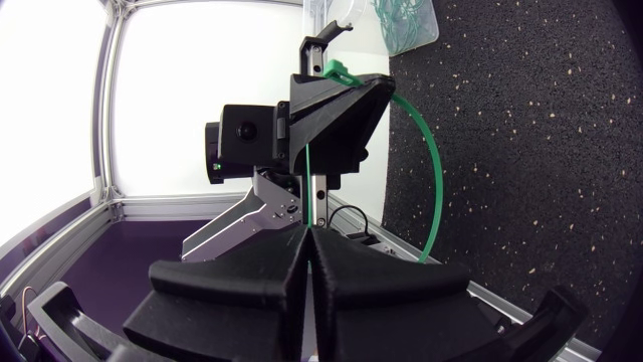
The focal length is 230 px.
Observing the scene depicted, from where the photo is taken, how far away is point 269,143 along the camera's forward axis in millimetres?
180

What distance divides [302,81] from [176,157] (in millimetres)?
665

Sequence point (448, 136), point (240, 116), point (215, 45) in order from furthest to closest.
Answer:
point (215, 45)
point (448, 136)
point (240, 116)

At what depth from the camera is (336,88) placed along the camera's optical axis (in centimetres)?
11.1

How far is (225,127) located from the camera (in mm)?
169

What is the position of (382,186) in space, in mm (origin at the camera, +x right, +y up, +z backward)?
(150, -36, -472)

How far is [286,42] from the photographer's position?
2.323 ft

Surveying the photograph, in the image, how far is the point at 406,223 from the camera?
392mm

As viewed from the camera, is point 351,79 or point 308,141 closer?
point 351,79

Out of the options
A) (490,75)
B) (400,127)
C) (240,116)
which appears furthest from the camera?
(400,127)

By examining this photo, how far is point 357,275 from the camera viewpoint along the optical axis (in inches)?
1.80

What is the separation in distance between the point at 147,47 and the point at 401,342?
0.888 meters

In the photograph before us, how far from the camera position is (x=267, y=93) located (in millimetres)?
721

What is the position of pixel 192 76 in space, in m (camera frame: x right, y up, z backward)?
(-0.387, 0.300, -0.624)

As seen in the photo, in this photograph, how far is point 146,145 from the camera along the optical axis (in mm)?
604

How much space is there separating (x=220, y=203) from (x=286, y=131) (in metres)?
0.608

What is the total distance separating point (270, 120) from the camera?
18.0 centimetres

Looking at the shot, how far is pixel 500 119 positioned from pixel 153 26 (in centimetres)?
95.3

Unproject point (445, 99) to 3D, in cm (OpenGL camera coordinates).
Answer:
(20.3, 10.7, -29.4)

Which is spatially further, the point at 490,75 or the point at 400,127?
the point at 400,127

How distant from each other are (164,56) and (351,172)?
76.1cm

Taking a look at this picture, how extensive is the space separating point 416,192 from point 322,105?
0.311 meters
